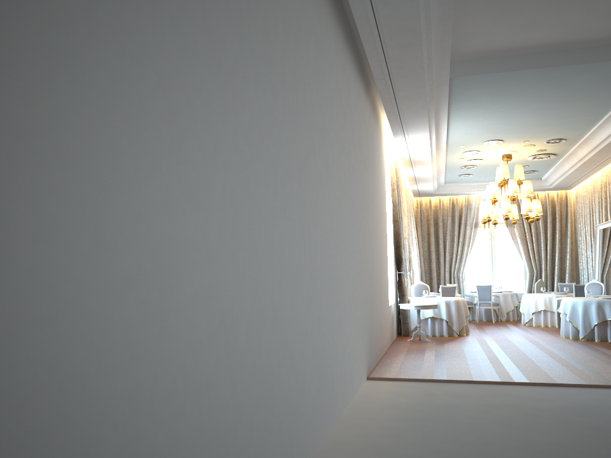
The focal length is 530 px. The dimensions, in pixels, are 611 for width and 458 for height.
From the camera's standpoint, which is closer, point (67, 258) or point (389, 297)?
point (67, 258)

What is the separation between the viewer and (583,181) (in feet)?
50.8

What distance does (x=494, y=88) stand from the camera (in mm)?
8466

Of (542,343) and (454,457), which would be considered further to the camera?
(542,343)

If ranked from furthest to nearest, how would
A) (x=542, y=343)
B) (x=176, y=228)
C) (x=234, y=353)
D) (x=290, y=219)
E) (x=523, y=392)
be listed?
(x=542, y=343)
(x=523, y=392)
(x=290, y=219)
(x=234, y=353)
(x=176, y=228)

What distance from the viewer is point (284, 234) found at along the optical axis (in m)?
3.53

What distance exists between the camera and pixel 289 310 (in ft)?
11.8

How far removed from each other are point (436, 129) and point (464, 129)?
788 mm

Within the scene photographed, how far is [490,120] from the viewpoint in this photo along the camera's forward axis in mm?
10174

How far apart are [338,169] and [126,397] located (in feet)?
13.5

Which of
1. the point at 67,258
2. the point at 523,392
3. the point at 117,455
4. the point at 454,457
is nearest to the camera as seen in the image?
the point at 67,258

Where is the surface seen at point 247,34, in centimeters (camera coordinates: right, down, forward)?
(-33, -109, 296)

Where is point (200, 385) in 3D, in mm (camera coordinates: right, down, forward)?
(-445, 662, 2235)

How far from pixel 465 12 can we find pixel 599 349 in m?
6.59

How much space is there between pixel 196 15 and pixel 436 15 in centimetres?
436

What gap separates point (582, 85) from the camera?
8.38 meters

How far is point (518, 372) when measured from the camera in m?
7.31

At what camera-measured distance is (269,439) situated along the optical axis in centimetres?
309

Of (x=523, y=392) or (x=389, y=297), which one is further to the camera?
(x=389, y=297)

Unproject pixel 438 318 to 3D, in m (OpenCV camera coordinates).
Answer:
(2.99, 2.00, 11.86)

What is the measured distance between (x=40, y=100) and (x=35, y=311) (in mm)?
549

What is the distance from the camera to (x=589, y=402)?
5674 millimetres

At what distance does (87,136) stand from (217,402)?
137 cm
